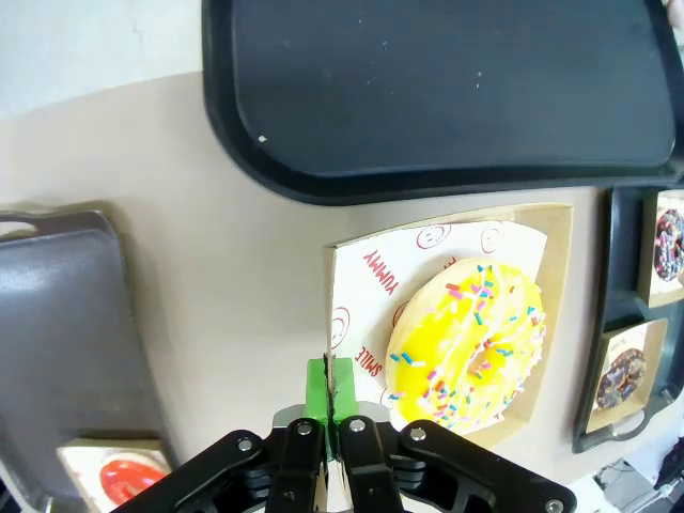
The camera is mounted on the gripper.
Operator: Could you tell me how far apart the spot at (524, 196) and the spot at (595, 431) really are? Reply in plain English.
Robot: The spot at (595, 431) lies at a distance from the spot at (524, 196) of about 36.8 centimeters.
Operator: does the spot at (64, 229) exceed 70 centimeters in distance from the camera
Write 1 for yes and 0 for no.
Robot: 0
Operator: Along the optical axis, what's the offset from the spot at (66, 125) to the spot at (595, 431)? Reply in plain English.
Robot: The distance from the camera to the spot at (595, 431) exceeds that to the spot at (66, 125) by 16.0 centimeters.
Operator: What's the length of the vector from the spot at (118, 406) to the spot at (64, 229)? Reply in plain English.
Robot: Going straight from the spot at (118, 406) to the spot at (64, 229) covers 18.6 centimeters.
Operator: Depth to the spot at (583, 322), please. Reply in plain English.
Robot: Along the camera's viewing axis, the spot at (583, 322) is 39.9 centimeters out.
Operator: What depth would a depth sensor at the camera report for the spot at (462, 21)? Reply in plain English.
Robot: The z-distance from the camera to the spot at (462, 21) is 30.3 centimeters.
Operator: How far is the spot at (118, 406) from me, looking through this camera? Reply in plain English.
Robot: The depth of the spot at (118, 406) is 33.4 centimeters.
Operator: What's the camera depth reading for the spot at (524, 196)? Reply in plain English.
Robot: The spot at (524, 196) sits 35.1 centimeters from the camera.
